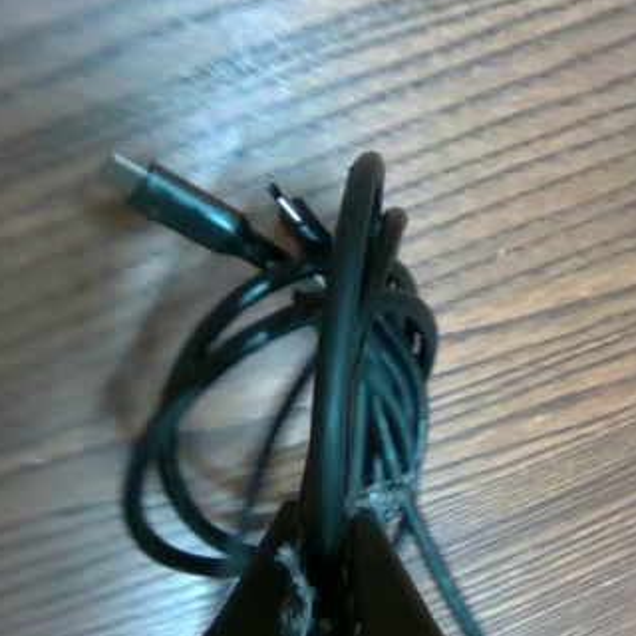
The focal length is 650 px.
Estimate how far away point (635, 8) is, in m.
0.186
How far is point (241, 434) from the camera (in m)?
0.173
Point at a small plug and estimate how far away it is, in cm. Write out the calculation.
Location: (154, 189)
Edge pixels: (106, 163), (271, 259)
Size in pixels = sqrt((271 - 106)^2 + (259 - 163)^2) = 191 px
Physical size: about 4.4 cm
Depth = focal length * physical size / size in pixels = 650 * 4.4 / 191 = 15.0 cm
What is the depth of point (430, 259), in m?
0.181
